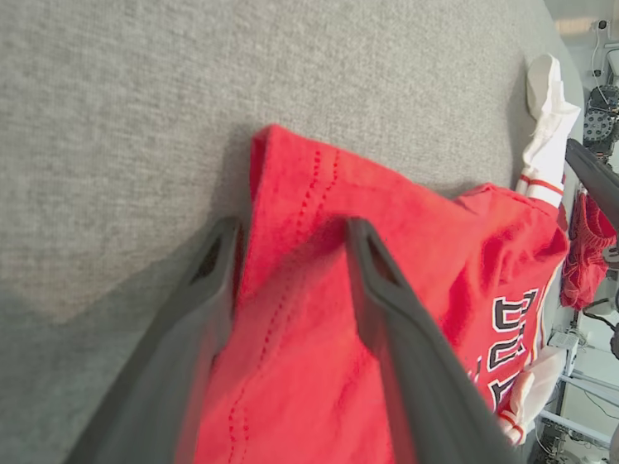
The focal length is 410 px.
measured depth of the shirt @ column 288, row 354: 4.4 inches
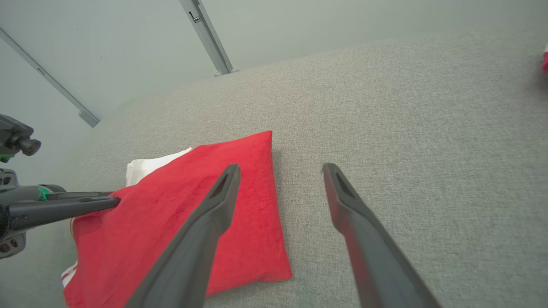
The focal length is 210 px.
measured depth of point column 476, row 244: 5.3 inches
